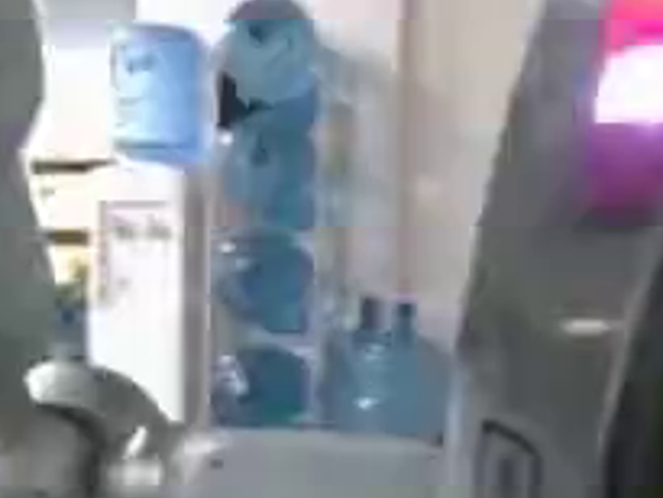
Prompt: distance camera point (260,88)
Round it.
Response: 9 ft.

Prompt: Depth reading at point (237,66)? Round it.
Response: 9 ft.

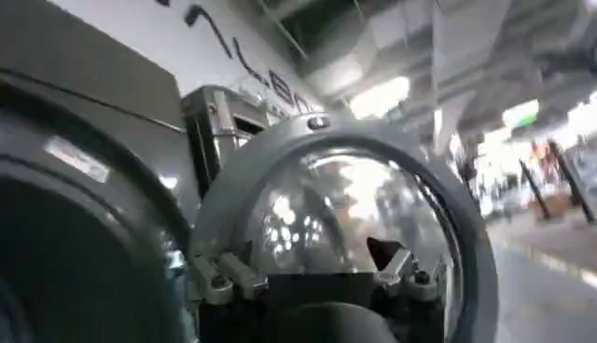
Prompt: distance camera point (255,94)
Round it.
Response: 11 ft.

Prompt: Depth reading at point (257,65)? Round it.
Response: 13 ft.

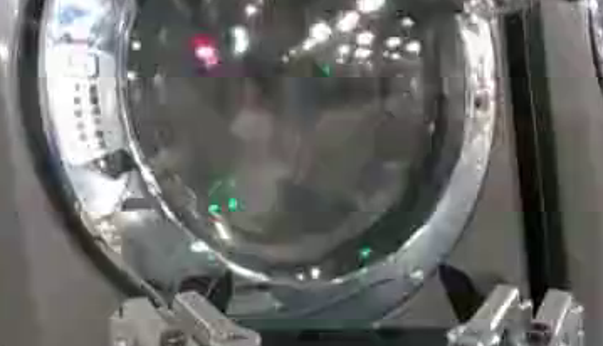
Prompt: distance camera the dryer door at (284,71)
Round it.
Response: 2 ft.

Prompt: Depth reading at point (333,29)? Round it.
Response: 2 ft.

